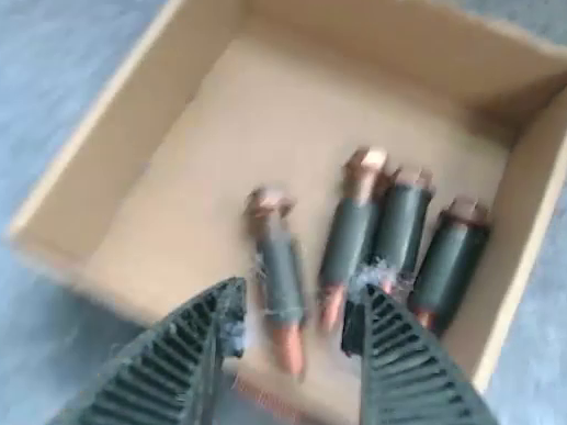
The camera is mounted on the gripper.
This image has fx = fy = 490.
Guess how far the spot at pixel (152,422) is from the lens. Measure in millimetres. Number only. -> 82
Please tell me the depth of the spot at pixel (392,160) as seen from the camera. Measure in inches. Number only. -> 8.5
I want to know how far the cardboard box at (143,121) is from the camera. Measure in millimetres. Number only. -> 195
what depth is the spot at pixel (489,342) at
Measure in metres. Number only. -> 0.145
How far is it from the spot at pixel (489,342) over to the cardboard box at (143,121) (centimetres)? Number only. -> 14.6
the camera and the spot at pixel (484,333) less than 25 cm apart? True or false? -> true
